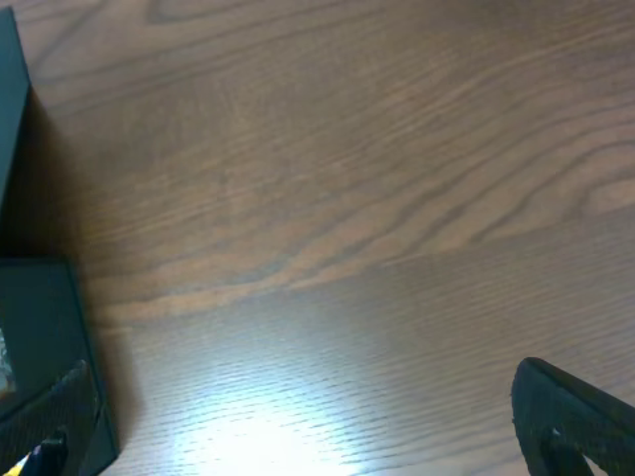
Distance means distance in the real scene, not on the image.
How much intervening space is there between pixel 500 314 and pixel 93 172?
35.1 cm

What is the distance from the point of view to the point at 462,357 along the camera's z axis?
32.0 centimetres

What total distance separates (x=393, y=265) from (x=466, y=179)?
0.271ft

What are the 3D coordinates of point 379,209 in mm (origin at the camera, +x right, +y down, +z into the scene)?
(46, -22, 329)

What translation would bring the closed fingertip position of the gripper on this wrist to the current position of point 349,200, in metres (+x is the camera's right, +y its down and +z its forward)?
(0.029, -0.063, 0.238)

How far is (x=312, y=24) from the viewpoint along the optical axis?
338 mm

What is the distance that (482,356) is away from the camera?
0.32m

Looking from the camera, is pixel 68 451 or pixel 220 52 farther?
pixel 220 52

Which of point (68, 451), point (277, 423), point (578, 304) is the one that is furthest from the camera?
point (277, 423)

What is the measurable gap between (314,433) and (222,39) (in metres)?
0.33

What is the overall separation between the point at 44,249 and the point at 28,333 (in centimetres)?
9.9

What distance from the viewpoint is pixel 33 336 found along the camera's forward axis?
305mm

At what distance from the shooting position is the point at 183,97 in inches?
13.94

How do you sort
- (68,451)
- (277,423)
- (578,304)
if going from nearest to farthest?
(68,451), (578,304), (277,423)

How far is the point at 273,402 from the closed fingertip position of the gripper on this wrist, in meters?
0.27

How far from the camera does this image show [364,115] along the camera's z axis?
0.33 metres

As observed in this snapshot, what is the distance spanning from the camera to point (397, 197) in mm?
327

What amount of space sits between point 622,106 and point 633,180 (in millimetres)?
52

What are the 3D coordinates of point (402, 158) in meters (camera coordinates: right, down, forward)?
(0.064, -0.060, 0.327)

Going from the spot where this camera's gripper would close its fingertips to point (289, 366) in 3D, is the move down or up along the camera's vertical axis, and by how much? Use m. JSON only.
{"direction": "down", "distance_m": 0.067}

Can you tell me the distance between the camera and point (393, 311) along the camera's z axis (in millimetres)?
327

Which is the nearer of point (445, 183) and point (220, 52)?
point (445, 183)

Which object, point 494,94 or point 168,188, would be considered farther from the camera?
point 168,188

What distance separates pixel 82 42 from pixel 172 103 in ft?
0.35

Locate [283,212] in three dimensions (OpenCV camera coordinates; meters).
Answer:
(-0.027, -0.020, 0.340)

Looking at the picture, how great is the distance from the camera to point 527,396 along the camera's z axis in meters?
0.09

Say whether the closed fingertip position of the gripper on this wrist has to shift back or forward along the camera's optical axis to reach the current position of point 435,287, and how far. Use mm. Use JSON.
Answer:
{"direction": "forward", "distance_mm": 228}
